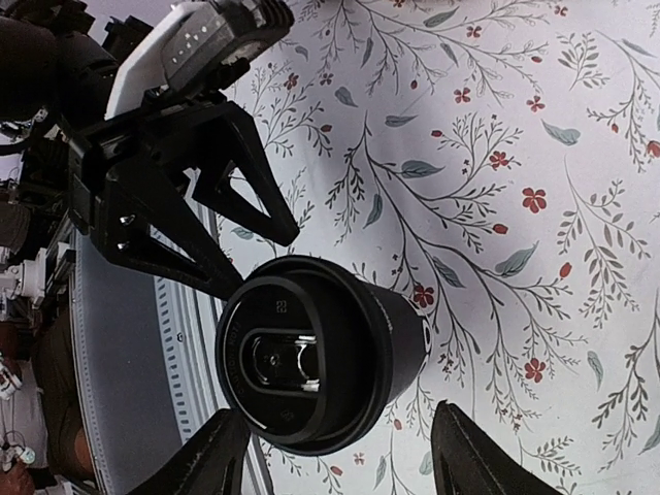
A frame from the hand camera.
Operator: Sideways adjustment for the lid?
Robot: The side offset from the fingertips to the lid works out to 0.005 m left.
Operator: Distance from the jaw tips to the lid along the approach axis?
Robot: Along the gripper's pointing direction, the lid lies ahead of the fingertips by 0.027 m.
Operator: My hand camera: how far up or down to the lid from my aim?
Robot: The TCP, moving up or down in the tool frame to center on the lid, needs to go 0.003 m up.
